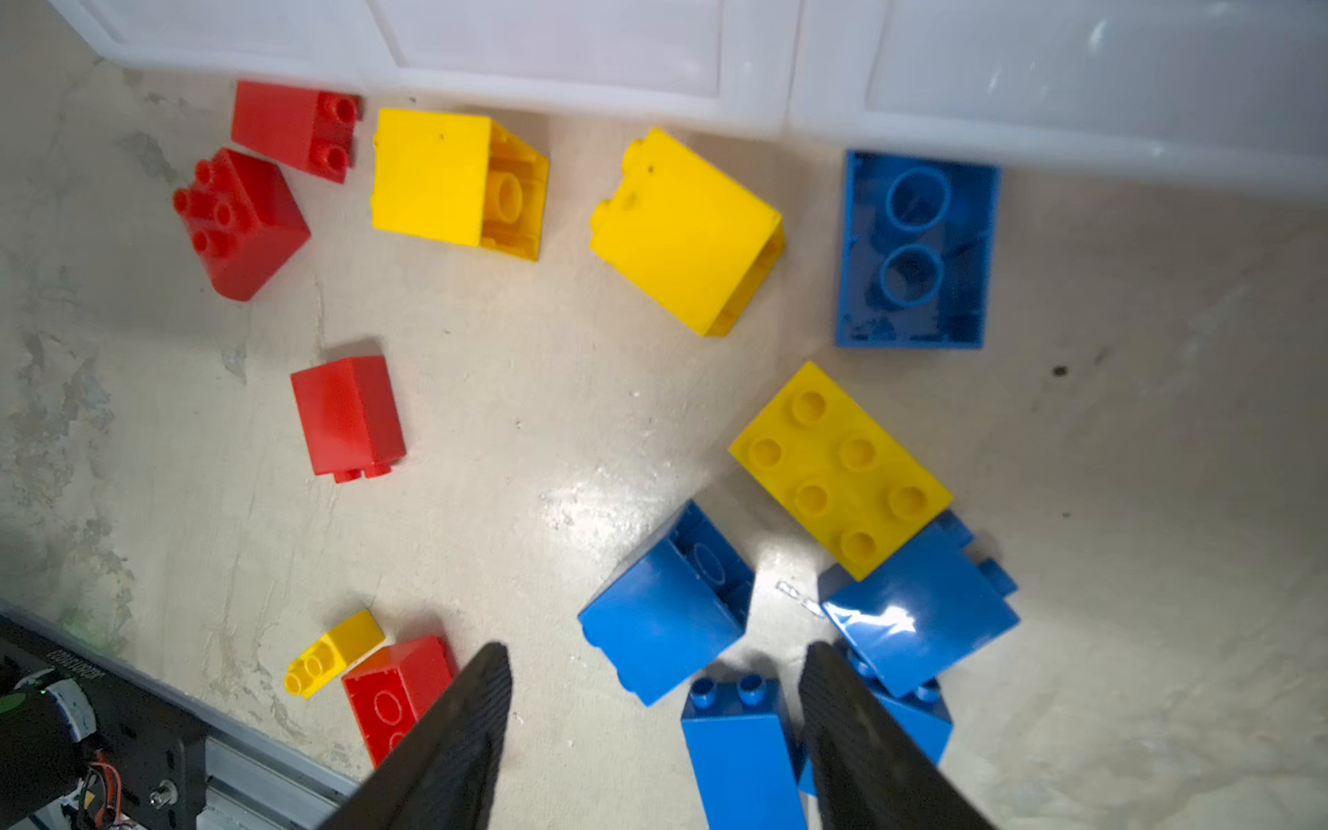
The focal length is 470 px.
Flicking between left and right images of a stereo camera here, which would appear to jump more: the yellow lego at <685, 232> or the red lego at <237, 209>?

The yellow lego

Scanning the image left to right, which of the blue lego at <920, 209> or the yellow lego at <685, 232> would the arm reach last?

The blue lego

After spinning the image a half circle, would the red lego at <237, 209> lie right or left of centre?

Right

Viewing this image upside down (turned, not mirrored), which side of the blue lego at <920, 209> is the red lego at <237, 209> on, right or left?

Right

